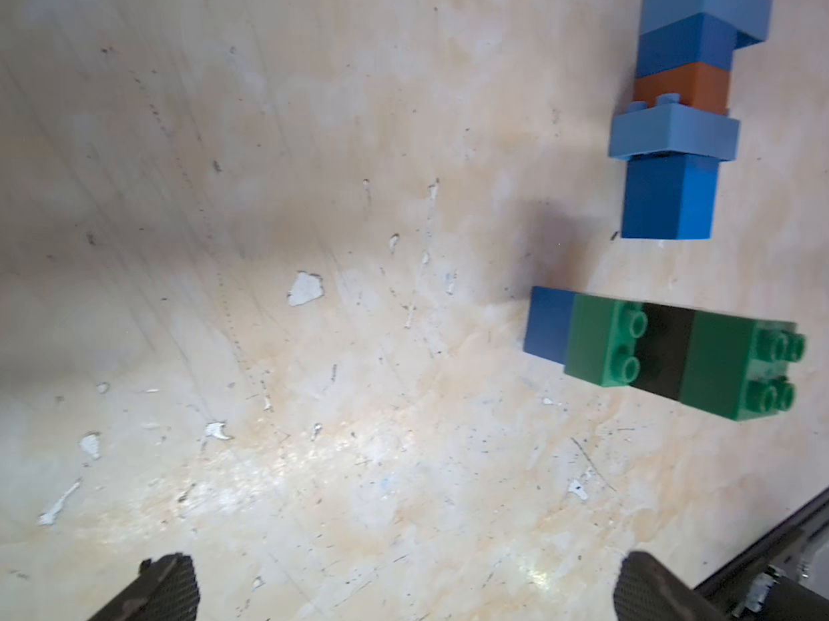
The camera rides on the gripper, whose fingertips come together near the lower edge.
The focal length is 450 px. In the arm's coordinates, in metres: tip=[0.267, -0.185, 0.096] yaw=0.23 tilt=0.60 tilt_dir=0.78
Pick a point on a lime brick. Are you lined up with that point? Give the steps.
Lime brick: pixel (606, 325)
Spot straight below the gripper: (286, 438)
Error right in the image ≈ 0.107 m
Error up in the image ≈ 0.039 m
Image right, in the arm's axes = (cos(yaw), sin(yaw)) = (cos(0.23), sin(0.23)) = (0.974, 0.228)
Image up, in the arm's axes = (-sin(yaw), cos(yaw)) = (-0.228, 0.974)
Move = error right * image right + error up * image up = 0.107 * (0.974, 0.228) + 0.039 * (-0.228, 0.974) = (0.095, 0.062) m
Target = tip + move = (0.267, -0.185) + (0.095, 0.062) = (0.362, -0.123) m
Length of the move = sqrt(0.095^2 + 0.062^2) = 0.113 m
Lined up (within 0.02 m)? 0.113 >= 0.02, so no
